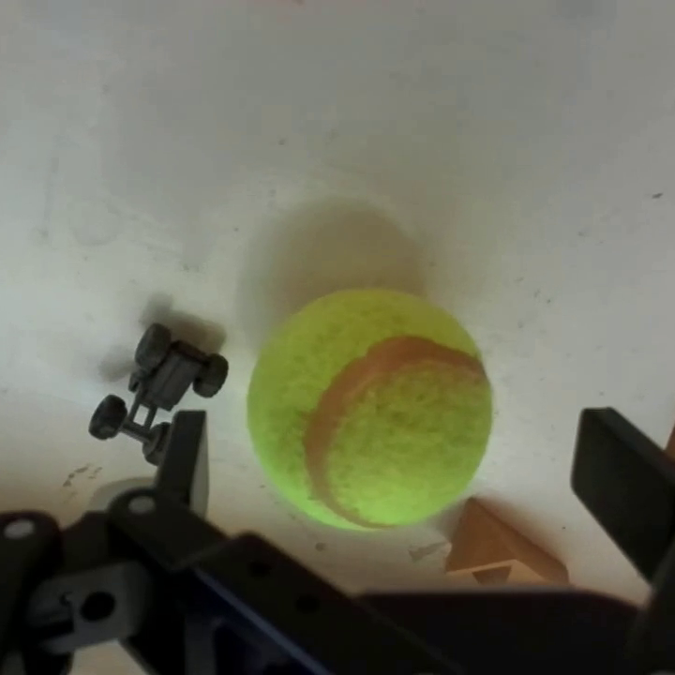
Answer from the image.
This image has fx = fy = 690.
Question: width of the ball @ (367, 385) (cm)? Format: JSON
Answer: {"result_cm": 5.8}

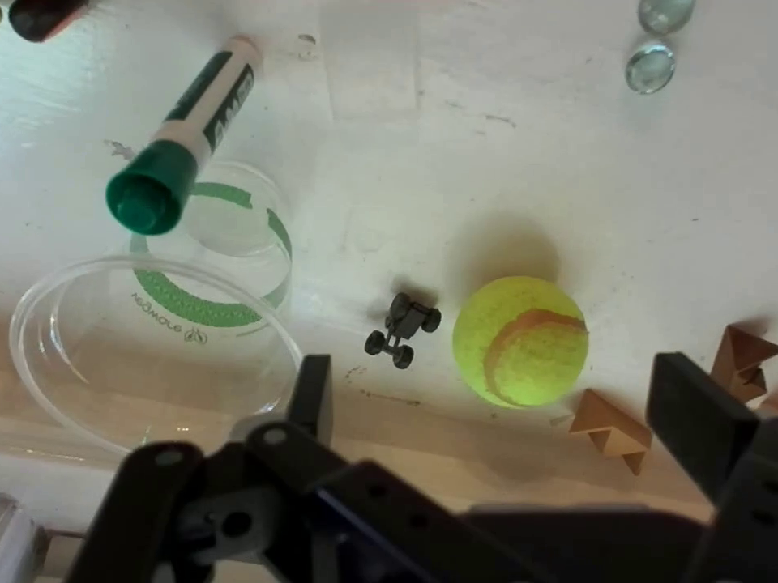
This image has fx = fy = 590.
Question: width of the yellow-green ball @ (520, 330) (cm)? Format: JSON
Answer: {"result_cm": 6.0}

